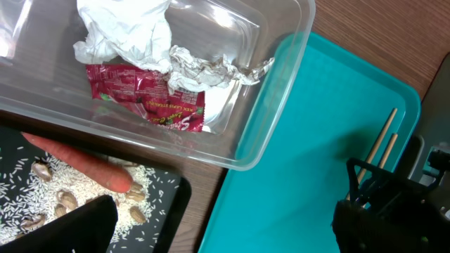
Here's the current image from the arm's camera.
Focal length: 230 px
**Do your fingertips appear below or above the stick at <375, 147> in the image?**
The fingertips appear below the stick at <375, 147> in the image.

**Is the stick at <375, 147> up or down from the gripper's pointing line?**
In the end effector's frame, pointing straight at the stick at <375, 147> requires the gripper to move down.

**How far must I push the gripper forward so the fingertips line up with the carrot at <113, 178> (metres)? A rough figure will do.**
Estimated 0.14 m.

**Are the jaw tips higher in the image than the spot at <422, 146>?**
No.

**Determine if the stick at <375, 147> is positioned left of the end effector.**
no

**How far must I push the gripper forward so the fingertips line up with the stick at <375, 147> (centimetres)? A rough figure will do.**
Approx. 27 cm.

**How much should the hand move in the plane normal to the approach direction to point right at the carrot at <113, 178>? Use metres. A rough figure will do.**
Move the gripper 0.13 m to the left and 0.10 m down.

